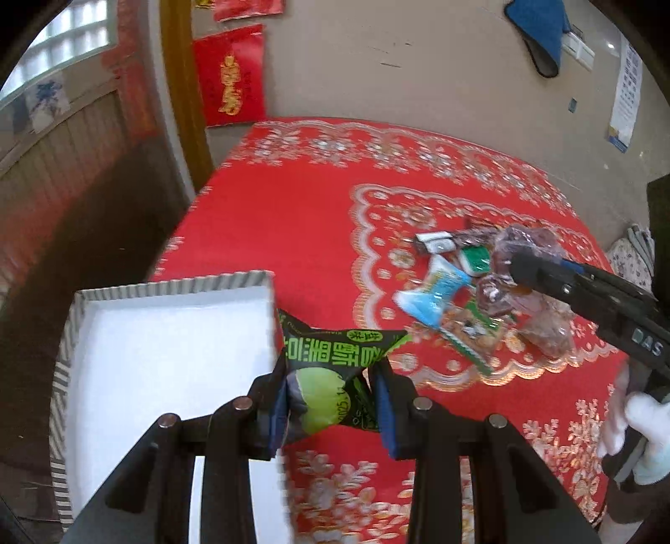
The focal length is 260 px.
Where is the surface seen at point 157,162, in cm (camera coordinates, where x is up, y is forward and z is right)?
(29.5, 45.0, -40.7)

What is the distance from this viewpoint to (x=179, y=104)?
403 millimetres

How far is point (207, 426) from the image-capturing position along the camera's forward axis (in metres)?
0.070

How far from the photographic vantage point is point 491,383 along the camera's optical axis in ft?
0.627

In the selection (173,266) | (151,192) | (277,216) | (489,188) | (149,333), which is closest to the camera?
(149,333)

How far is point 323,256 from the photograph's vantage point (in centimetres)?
26.3

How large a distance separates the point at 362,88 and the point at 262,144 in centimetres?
28.5

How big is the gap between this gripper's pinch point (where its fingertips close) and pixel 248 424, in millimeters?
65

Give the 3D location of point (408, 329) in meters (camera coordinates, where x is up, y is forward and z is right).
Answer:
(-0.037, 0.220, 0.070)

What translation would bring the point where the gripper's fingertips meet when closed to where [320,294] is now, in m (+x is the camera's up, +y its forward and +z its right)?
(0.028, 0.106, -0.009)

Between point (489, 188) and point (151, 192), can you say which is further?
point (151, 192)

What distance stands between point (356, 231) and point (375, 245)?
29 millimetres

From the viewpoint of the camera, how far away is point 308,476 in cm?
14.7

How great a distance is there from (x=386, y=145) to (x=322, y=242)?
0.306 meters

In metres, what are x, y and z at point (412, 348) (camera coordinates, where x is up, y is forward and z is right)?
(-0.053, 0.210, 0.070)

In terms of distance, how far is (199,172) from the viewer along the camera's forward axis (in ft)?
1.923

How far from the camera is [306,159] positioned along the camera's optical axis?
38.2cm

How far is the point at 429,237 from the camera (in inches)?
9.87

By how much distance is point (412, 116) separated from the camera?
50.9cm

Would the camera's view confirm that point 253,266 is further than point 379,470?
Yes

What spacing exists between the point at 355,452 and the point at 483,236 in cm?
26.7

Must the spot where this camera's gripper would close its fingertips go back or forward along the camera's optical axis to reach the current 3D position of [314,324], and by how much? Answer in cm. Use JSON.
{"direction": "forward", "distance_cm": 8.8}

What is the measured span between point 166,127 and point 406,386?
0.672m

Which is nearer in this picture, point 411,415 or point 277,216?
point 411,415

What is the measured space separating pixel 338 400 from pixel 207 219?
0.288 metres

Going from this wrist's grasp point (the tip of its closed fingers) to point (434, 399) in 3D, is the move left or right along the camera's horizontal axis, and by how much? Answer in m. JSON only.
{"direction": "right", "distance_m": 0.085}

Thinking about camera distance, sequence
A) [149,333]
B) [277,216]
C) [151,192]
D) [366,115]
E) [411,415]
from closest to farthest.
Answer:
[411,415] → [149,333] → [277,216] → [151,192] → [366,115]
